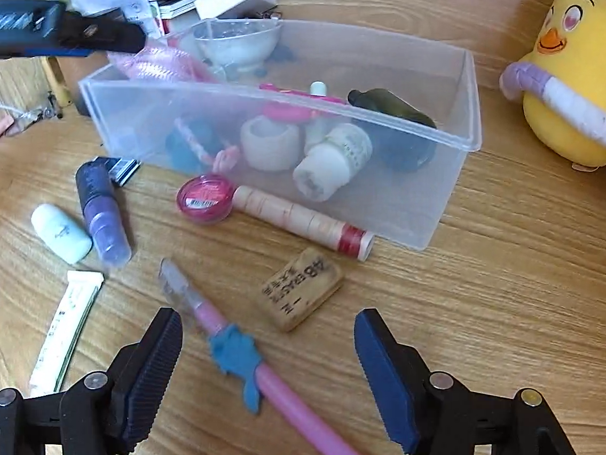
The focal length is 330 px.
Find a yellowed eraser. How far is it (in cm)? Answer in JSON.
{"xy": [297, 290], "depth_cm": 14.6}
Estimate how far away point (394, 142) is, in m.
0.127
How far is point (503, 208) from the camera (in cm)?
18.0
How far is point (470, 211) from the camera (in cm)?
18.1
